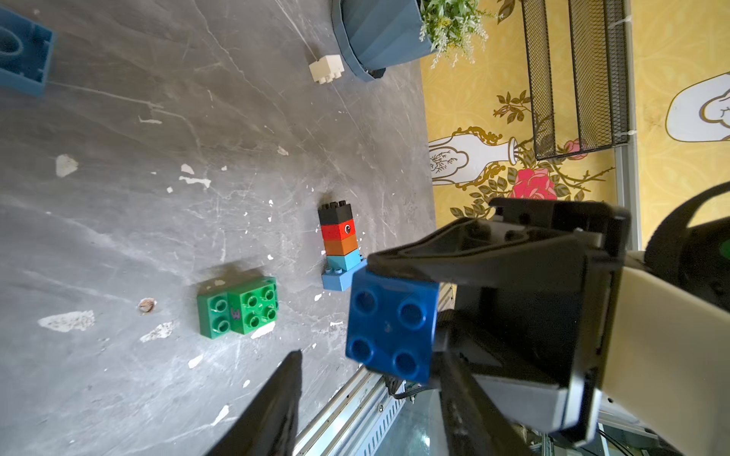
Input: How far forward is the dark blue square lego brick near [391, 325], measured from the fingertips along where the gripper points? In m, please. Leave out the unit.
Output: 0.007
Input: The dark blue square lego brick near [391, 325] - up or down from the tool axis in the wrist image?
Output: up
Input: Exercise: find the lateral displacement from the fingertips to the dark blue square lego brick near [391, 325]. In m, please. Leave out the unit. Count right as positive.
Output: 0.009
